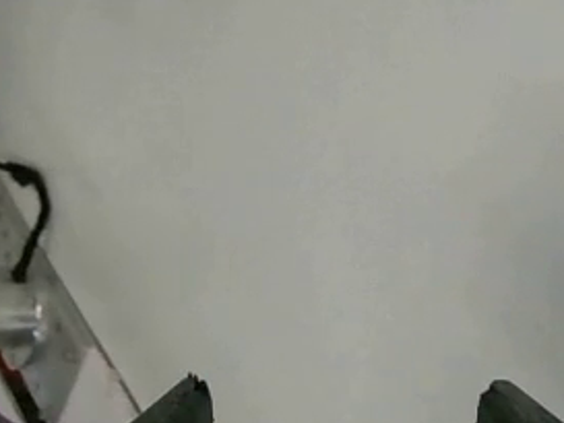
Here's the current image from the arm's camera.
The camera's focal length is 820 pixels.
**Question:** How far from the camera would you say pixel (x=519, y=180) is in inches? Number only.
**Answer:** 13.5

**Question:** Which one is closer up, pixel (x=11, y=143) or pixel (x=509, y=316)?
**Answer:** pixel (x=509, y=316)

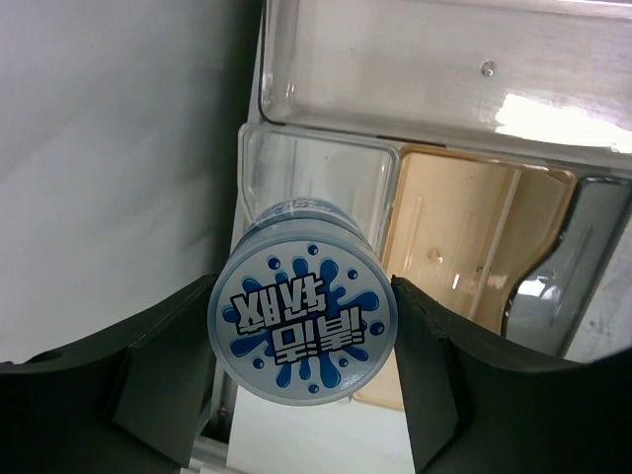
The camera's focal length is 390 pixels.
**Question:** How far from the camera would you say pixel (x=263, y=341) is in inches? Number only.
**Answer:** 4.9

**Question:** Which one is closer up, pixel (x=50, y=156) or pixel (x=456, y=190)?
**Answer:** pixel (x=50, y=156)

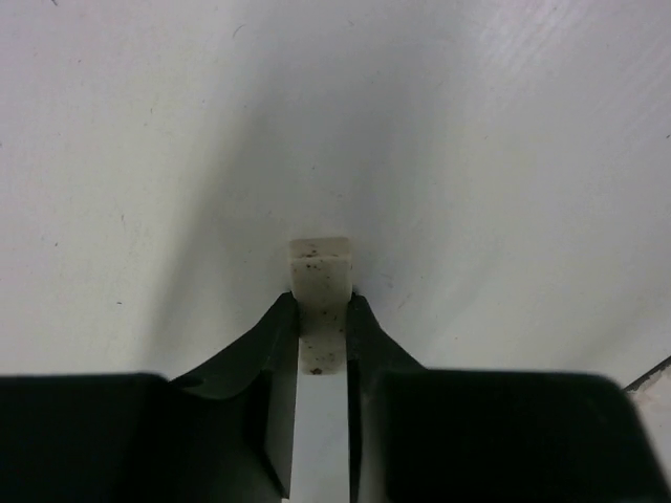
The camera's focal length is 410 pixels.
**Question:** How far from the camera would you say pixel (x=201, y=65) is in inches? Number only.
**Answer:** 4.1

**Question:** Which one is closer up, pixel (x=9, y=324) or pixel (x=619, y=29)?
**Answer:** pixel (x=619, y=29)

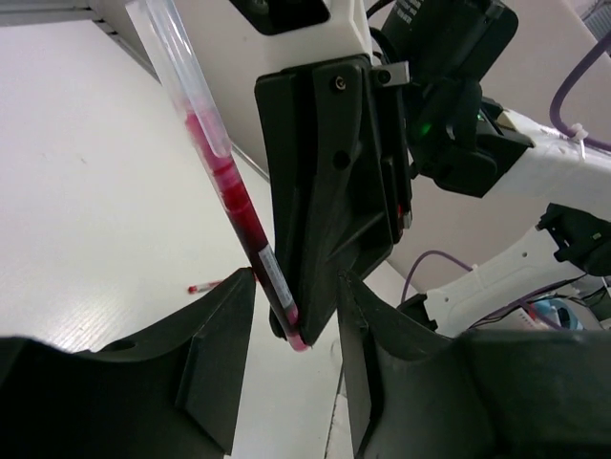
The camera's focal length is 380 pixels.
**Question:** How far from the camera would you say pixel (x=141, y=280) is in inches? Number only.
**Answer:** 17.7

**Question:** Which one is closer up, pixel (x=34, y=219) or pixel (x=84, y=102)?
**Answer:** pixel (x=34, y=219)

